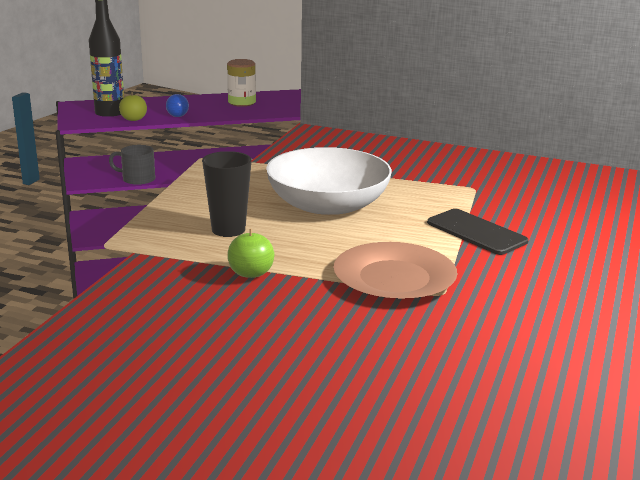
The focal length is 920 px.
(1) Camera distance of the phone at (478, 231)?
Solution: 137 centimeters
(2) Estimate the camera's range to the spot at (241, 241).
Solution: 122 centimeters
(3) Distance of the cup at (227, 191) from camera < 310 centimeters?
Solution: Yes
(4) What is the depth value of the bowl at (328, 177)?
Solution: 154 centimeters
(5) Can you tell how far the plate at (395, 270) is from the camera?
Solution: 126 centimeters
